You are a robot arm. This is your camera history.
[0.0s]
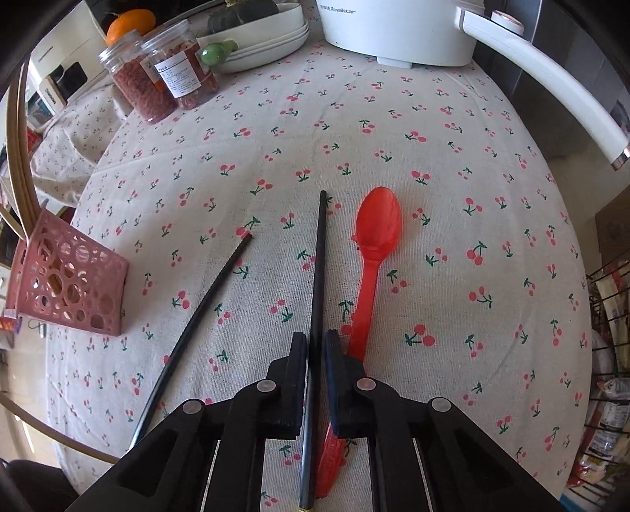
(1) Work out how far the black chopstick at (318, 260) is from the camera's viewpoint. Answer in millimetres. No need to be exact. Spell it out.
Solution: one hundred thirty-eight millimetres
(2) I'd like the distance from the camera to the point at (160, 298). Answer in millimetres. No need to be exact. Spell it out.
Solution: one hundred forty-eight millimetres
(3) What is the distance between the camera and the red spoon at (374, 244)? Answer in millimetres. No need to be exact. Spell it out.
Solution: one hundred thirty-three millimetres
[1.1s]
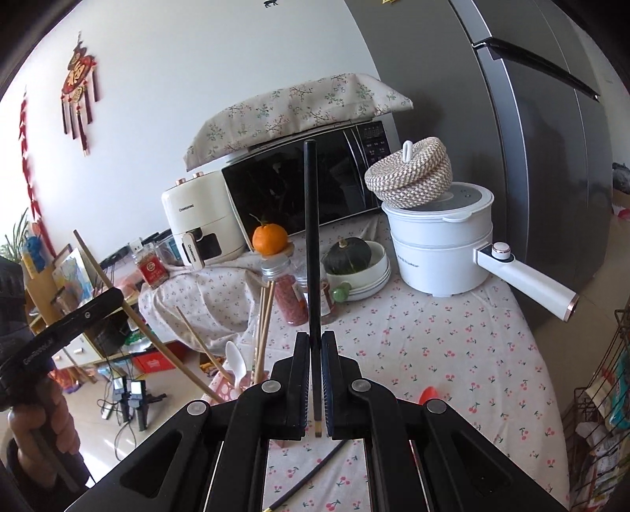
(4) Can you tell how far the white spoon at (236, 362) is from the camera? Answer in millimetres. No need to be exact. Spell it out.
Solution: two hundred ninety-three millimetres
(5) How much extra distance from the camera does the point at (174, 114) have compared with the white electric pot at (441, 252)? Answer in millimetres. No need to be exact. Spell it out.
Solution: three hundred nineteen millimetres
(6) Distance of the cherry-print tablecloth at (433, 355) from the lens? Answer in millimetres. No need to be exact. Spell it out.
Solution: three hundred forty-one millimetres
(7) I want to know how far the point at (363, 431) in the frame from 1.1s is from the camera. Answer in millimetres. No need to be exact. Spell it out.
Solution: sixty-five millimetres
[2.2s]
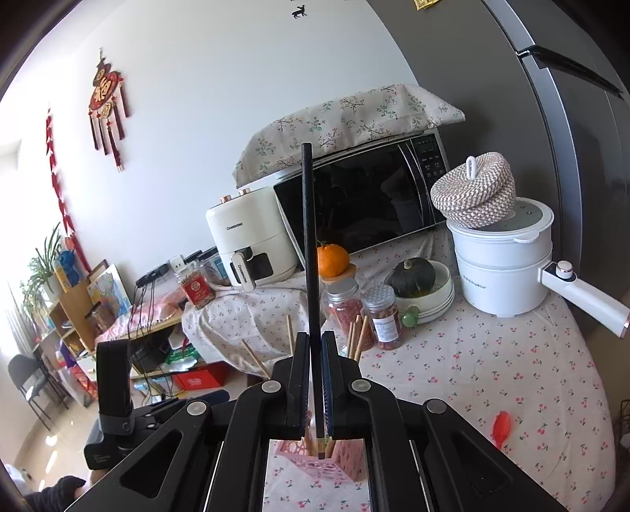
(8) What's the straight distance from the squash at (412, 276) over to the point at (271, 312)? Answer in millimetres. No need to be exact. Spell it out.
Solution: four hundred sixteen millimetres
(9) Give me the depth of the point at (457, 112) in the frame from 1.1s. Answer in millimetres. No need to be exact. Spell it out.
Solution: four hundred twenty-nine millimetres
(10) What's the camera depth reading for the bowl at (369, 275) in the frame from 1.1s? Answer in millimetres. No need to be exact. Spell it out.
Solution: four hundred eighty millimetres
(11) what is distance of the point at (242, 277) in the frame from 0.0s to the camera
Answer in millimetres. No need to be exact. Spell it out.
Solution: one hundred forty-four millimetres
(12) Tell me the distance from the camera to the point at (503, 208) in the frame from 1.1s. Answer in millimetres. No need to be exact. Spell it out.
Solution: four hundred twenty-nine millimetres
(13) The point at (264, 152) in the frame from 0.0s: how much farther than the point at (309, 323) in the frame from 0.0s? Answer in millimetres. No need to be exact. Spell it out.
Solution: forty-two millimetres
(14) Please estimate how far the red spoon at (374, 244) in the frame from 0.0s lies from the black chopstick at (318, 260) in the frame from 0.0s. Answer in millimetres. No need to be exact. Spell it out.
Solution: thirty-three millimetres
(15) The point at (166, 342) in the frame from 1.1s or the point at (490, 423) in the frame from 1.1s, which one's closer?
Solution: the point at (490, 423) in the frame from 1.1s
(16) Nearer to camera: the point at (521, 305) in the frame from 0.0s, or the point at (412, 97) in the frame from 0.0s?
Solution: the point at (521, 305) in the frame from 0.0s
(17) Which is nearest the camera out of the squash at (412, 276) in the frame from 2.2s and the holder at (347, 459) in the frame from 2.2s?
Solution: the holder
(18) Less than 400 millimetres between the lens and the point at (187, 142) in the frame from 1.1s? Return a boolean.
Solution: false
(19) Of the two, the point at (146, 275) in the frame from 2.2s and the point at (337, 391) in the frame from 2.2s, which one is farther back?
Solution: the point at (146, 275) in the frame from 2.2s
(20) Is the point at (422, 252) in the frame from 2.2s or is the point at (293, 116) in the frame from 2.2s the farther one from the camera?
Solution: the point at (422, 252) in the frame from 2.2s
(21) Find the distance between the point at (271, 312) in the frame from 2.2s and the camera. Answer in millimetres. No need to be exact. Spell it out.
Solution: seven hundred one millimetres
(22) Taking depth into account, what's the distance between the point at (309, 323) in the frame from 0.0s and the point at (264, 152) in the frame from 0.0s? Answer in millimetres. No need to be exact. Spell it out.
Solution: one hundred thirty-eight millimetres
